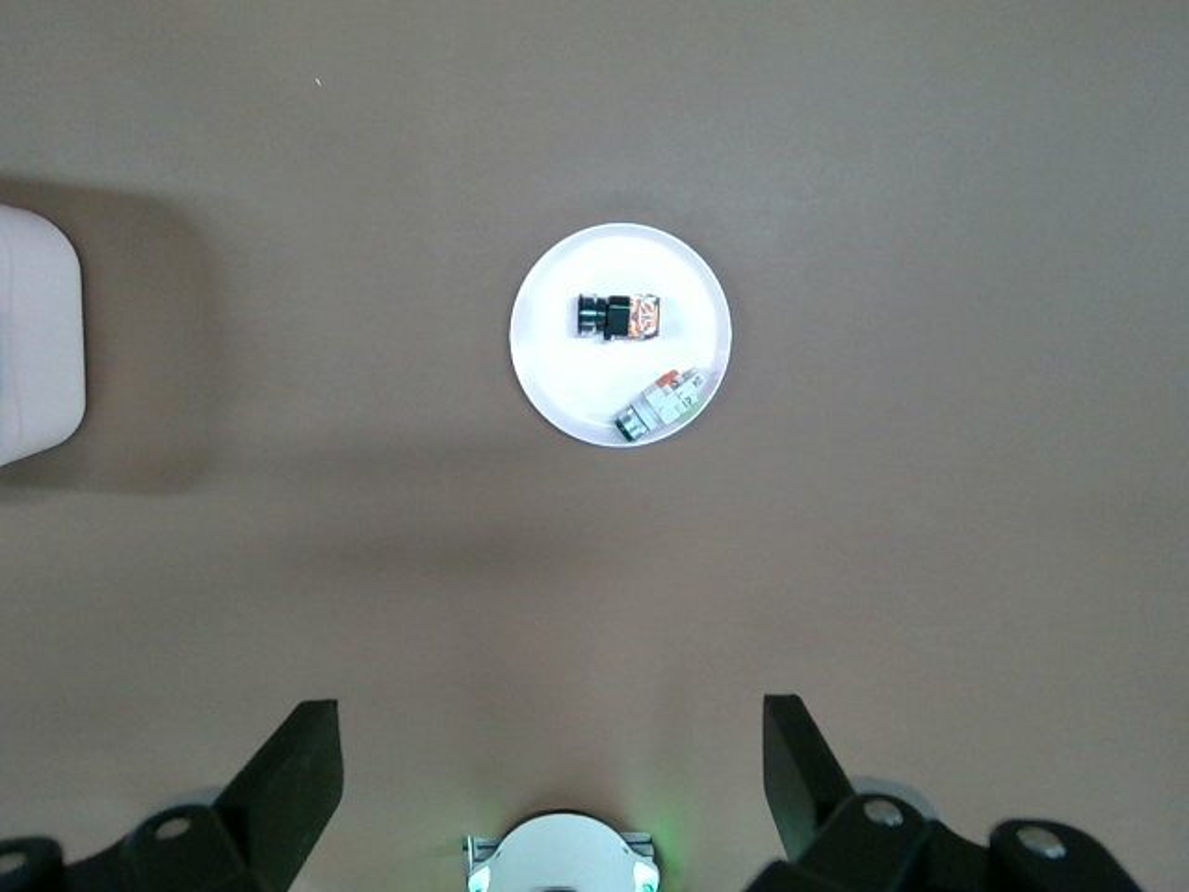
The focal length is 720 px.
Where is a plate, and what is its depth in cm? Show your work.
Position in the image: (580, 381)
Edges: (620, 223), (620, 446)
Apparent size = 446 - 223 = 223 px
Actual size ~ 18.5 cm
Depth = focal length * actual size / apparent size = 720 * 18.5 / 223 = 59.7 cm
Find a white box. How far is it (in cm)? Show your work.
Position in the image: (43, 380)
Edges: (42, 220), (42, 450)
Apparent size = 450 - 220 = 230 px
Actual size ~ 18.1 cm
Depth = focal length * actual size / apparent size = 720 * 18.1 / 230 = 56.7 cm
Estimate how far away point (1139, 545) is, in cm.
65.5
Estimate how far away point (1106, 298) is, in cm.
61.1
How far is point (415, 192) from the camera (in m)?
0.59
